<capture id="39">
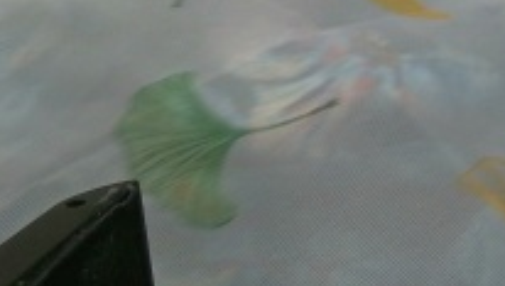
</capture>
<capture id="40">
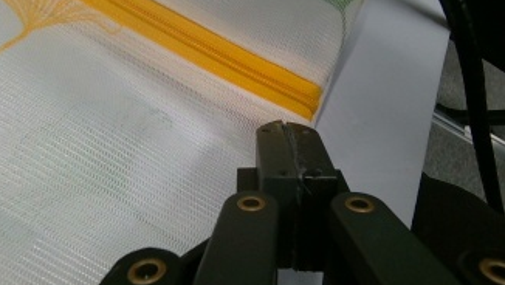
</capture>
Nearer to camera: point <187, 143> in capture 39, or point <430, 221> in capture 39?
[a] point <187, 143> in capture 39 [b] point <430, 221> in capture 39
[b] point <430, 221> in capture 39
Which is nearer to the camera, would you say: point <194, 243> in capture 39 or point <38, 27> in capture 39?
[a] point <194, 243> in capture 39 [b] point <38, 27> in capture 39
[a] point <194, 243> in capture 39
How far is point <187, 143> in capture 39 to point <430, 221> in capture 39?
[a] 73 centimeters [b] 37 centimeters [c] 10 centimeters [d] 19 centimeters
[c] 10 centimeters
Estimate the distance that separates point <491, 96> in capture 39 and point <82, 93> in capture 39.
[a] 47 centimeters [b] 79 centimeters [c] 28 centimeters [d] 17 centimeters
[d] 17 centimeters
